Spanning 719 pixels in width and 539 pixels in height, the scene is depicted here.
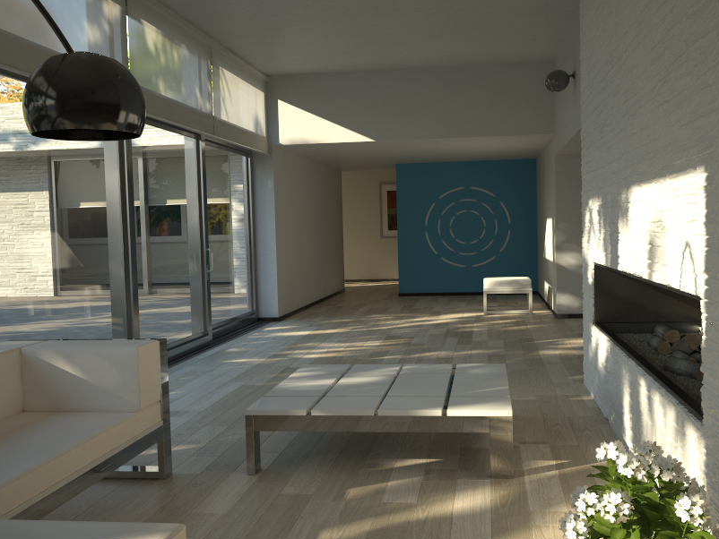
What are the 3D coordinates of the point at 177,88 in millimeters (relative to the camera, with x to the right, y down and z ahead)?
(-1590, -1592, 7040)

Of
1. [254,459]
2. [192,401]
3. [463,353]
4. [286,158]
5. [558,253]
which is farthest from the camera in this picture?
[286,158]

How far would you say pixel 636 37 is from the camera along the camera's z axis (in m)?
3.43

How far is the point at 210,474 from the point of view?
147 inches

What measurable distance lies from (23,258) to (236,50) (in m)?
4.37

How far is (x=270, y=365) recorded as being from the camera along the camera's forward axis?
264 inches

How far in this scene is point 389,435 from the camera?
4.31 m

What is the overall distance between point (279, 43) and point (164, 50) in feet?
5.61

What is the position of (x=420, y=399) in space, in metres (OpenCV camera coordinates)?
(0.29, 0.62, 3.77)

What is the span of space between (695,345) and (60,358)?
9.44 feet

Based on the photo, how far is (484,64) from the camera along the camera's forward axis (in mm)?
9436

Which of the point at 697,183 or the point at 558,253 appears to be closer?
the point at 697,183

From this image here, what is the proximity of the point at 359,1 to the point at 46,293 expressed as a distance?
3.55 meters

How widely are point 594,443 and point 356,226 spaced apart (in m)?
13.3

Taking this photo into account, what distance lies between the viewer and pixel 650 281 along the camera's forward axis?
10.8ft

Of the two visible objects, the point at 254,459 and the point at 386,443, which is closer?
the point at 254,459

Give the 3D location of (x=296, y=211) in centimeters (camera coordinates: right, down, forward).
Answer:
(-87, -80, 1105)

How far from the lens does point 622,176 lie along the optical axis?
12.6 ft

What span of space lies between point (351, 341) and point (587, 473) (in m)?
4.61

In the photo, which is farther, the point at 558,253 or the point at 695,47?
the point at 558,253

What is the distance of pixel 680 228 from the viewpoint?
2731mm

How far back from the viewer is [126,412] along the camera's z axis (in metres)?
3.41

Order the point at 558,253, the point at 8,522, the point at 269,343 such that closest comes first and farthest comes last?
the point at 8,522
the point at 269,343
the point at 558,253
